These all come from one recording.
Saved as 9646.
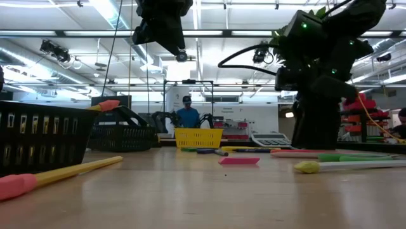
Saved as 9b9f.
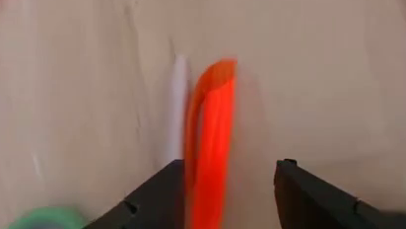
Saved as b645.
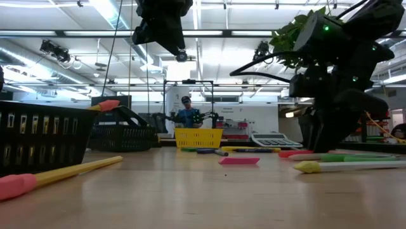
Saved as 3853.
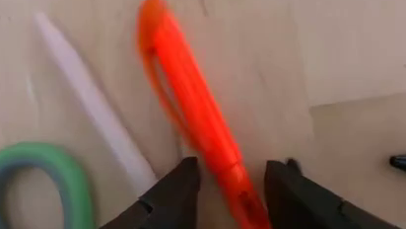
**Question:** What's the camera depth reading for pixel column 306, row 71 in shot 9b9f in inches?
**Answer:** Around 5.2 in.

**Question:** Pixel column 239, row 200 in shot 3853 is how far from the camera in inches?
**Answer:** It's roughly 3.8 in from the lens.

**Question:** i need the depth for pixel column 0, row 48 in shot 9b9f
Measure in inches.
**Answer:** I'd say 5.5 in.

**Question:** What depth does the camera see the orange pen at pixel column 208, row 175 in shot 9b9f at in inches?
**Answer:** It's roughly 4.8 in from the lens.

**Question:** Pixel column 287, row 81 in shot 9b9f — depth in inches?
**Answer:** I'd say 5.2 in.

